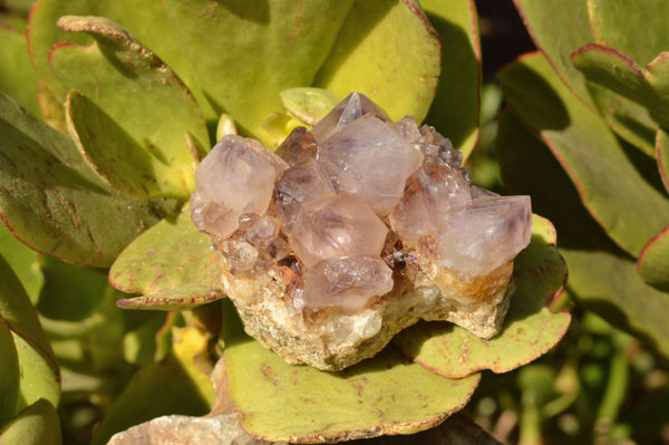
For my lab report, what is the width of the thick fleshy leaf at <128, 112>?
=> 2.8 centimeters.
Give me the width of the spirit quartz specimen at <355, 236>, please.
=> 7.0 centimeters.
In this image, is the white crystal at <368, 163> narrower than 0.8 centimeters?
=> No.
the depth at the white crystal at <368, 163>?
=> 26.5 centimeters.
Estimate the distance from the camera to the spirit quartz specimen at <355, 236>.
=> 26.1 centimeters.
